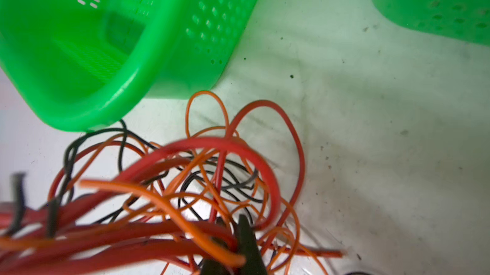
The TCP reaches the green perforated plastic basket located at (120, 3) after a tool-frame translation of 0.130 m left, 0.076 m up and 0.223 m forward.
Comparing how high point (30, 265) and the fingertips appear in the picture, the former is lower.
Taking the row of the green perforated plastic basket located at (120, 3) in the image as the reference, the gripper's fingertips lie below it.
